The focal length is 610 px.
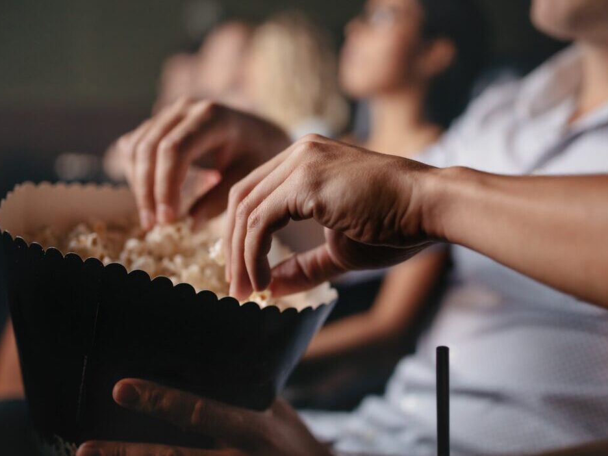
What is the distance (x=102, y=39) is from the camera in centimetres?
323

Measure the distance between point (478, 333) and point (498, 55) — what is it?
25.5 inches

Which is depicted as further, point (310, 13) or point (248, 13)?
point (248, 13)

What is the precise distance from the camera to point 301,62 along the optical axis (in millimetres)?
2351

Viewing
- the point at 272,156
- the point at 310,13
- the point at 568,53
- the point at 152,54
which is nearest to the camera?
the point at 272,156

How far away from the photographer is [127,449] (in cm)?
50

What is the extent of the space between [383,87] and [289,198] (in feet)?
3.05

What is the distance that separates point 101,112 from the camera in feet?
10.4

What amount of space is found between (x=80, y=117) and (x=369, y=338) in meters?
2.44

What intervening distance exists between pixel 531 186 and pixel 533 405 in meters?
0.47

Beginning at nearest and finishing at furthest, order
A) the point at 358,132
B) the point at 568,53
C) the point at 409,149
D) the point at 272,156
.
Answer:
the point at 272,156, the point at 568,53, the point at 409,149, the point at 358,132

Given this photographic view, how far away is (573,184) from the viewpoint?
383 mm

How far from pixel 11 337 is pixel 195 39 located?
2.28 meters

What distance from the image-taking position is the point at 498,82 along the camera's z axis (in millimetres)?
1245

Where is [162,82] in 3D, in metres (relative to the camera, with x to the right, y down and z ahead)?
(-0.78, -0.80, 3.37)

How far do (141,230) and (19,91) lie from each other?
9.51ft

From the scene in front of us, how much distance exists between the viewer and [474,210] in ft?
1.33

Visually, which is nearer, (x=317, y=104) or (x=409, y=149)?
(x=409, y=149)

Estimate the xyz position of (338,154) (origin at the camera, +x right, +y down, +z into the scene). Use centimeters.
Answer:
(2, -5, 45)

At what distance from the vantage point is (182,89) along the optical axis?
122 inches

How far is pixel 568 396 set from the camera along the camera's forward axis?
0.74 m

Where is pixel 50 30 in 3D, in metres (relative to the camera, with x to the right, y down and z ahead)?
(-1.24, -0.97, 3.04)

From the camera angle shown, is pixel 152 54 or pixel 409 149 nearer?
pixel 409 149
